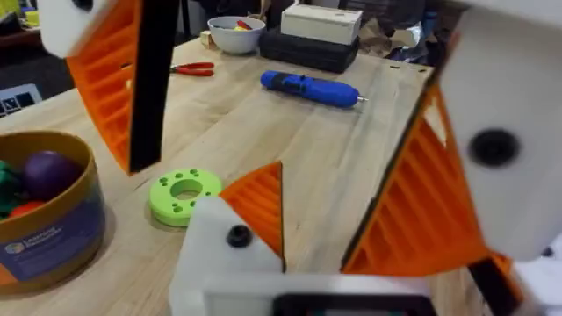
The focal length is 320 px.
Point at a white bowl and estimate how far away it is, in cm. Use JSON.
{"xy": [235, 34], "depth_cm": 80.1}
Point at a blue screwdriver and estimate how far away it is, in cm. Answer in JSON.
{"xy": [307, 88], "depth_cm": 63.4}
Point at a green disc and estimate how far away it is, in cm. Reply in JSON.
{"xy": [185, 195], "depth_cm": 40.4}
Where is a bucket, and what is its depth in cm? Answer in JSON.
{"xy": [44, 220], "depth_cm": 25.2}
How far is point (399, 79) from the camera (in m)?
0.778
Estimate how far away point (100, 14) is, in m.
0.133
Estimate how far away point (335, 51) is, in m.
0.761
